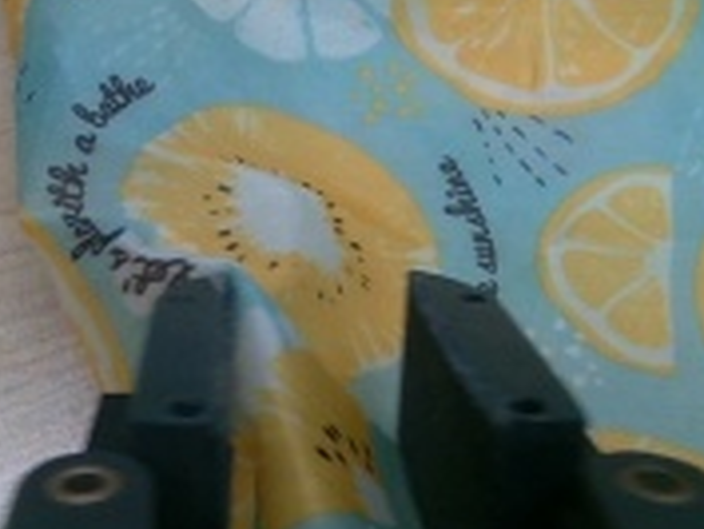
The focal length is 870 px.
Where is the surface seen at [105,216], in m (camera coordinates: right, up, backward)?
(-0.029, 0.006, -0.098)

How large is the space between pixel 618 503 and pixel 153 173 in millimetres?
64

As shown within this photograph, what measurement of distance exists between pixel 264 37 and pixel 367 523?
7.9 centimetres

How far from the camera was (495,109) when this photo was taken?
0.143 m

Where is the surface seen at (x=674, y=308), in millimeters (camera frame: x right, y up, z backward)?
(42, -6, -120)

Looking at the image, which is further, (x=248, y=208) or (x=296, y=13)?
(x=296, y=13)

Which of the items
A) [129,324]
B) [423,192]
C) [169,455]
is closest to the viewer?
[169,455]

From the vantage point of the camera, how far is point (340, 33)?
0.466 ft

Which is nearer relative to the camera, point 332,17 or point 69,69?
point 69,69

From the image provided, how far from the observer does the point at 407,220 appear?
0.124 metres

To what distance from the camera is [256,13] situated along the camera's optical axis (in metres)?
0.135

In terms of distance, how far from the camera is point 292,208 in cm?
10.6

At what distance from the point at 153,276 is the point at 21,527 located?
39mm

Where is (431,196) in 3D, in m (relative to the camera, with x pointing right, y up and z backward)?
(0.011, 0.010, -0.129)

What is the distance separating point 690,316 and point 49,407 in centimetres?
9.4

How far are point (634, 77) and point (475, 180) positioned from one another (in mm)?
36

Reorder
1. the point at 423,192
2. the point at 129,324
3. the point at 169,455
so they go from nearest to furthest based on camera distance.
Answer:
the point at 169,455, the point at 129,324, the point at 423,192

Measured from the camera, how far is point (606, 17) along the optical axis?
155mm

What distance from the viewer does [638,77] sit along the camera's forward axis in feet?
0.488

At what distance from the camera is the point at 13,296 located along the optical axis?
13.8 cm

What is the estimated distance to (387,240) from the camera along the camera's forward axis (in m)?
0.119

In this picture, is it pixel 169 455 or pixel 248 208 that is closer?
pixel 169 455

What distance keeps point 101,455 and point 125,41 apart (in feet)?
0.220
